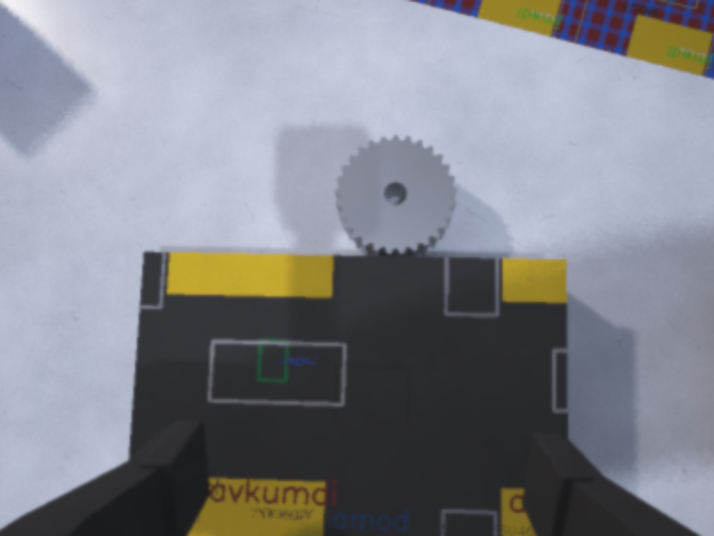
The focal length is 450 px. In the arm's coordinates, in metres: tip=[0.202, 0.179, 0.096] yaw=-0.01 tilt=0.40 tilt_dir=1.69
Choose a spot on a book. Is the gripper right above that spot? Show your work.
Book: at (356, 421)
Spot straight below the gripper: (371, 453)
Error right in the picture ~ -0.006 m
Error up in the picture ~ 0.010 m
Picture right, in the arm's axes = (cos(yaw), sin(yaw)) = (cos(-0.01), sin(-0.01)) = (1.000, -0.010)
Picture up, in the arm's axes = (-sin(yaw), cos(yaw)) = (0.010, 1.000)
Move = error right * picture right + error up * picture up = -0.006 * (1.000, -0.010) + 0.010 * (0.010, 1.000) = (-0.006, 0.010) m
New position = tip + move = (0.202, 0.179) + (-0.006, 0.010) = (0.196, 0.189) m
Distance to move = sqrt((-0.006)**2 + 0.010**2) = 0.012 m
Lined up (within 0.02 m)? 0.012 < 0.02, so yes
